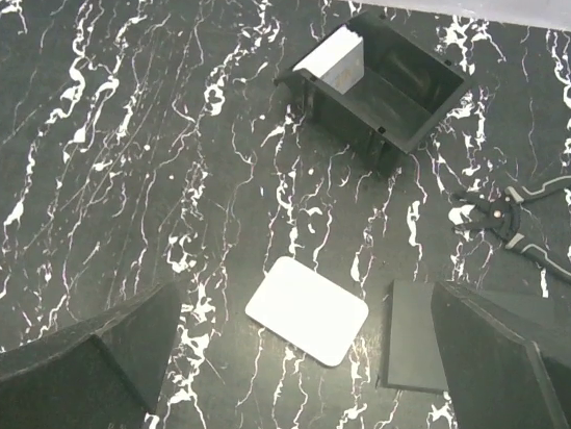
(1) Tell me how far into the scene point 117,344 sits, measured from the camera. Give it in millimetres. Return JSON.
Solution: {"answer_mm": 102}
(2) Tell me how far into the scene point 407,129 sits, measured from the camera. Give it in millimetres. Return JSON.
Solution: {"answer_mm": 524}
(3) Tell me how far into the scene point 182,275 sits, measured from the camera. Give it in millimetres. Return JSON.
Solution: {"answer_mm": 471}
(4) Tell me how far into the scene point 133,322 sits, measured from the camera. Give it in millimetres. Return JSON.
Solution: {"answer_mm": 112}
